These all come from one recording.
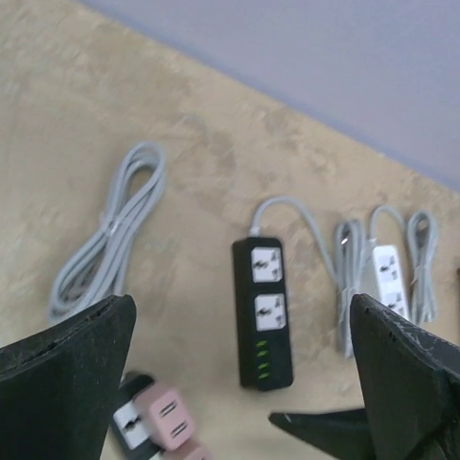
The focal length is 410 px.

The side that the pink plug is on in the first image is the left.
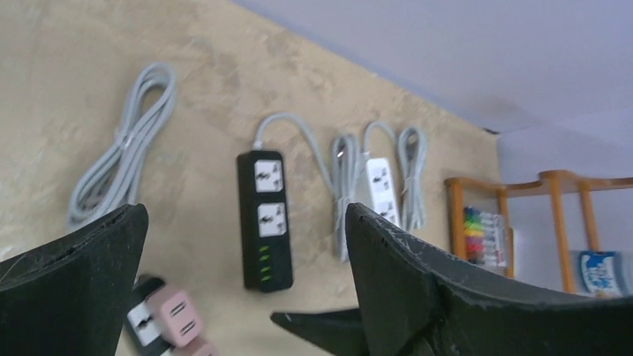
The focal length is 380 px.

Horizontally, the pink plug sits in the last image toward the left.
